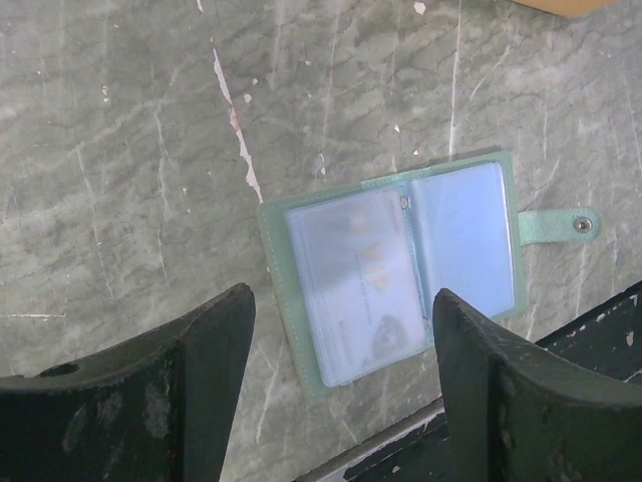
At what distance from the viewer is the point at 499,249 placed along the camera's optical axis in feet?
0.838

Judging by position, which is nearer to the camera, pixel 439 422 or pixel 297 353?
pixel 297 353

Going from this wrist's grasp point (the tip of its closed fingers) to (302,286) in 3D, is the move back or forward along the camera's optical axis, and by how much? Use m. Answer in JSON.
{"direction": "forward", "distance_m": 0.063}

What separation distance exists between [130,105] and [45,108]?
31 millimetres

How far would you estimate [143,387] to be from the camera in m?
0.077

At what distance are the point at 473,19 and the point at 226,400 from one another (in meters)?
0.246

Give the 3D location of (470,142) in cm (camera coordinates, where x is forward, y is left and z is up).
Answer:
(25.5, -9.1, 6.0)

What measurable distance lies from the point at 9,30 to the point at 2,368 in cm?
13.2

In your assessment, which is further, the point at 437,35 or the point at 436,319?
the point at 437,35

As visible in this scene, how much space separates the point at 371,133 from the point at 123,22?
123 millimetres

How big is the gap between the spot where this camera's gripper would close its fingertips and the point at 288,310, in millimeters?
69

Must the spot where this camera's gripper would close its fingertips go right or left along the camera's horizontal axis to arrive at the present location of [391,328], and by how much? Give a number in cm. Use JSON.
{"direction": "right", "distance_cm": 3.1}

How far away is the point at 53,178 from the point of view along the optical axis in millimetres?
185

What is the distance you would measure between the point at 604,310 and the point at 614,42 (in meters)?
0.197

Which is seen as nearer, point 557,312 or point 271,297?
point 271,297

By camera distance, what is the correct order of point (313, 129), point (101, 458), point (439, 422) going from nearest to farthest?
point (101, 458) < point (313, 129) < point (439, 422)

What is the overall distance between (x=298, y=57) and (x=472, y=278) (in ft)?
0.509

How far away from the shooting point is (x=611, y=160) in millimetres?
299

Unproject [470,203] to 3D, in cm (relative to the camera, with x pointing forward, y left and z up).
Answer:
(24.2, -8.6, 2.2)

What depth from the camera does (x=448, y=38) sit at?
0.244 meters

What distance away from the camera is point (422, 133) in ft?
0.795

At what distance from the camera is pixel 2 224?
18.1 cm

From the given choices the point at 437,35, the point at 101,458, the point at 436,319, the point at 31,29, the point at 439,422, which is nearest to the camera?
the point at 101,458

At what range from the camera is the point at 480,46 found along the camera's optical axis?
25.2cm

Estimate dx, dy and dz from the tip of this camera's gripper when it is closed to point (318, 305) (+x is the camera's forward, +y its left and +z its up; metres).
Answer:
(0.067, 0.008, -0.014)

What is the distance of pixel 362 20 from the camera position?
225 mm

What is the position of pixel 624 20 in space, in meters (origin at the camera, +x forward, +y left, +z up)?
(0.293, -0.220, 0.160)
